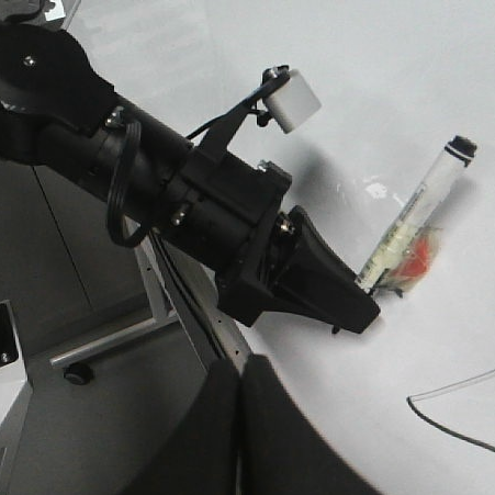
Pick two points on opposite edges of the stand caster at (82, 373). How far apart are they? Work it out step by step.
Physical span ~ 7.3 cm
Endpoints: (64, 373), (93, 373)
Span in pixels = 93 - 64 = 29 px
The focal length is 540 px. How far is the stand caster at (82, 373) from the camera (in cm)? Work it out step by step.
Depth = focal length * physical span / span in pixels = 540 * 7.3 / 29 = 135.9 cm
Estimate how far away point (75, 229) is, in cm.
123.8
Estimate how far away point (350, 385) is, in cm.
33.6
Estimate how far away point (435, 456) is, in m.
0.292
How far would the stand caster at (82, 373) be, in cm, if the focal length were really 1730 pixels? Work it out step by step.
Depth = focal length * physical span / span in pixels = 1730 * 7.3 / 29 = 435.5 cm
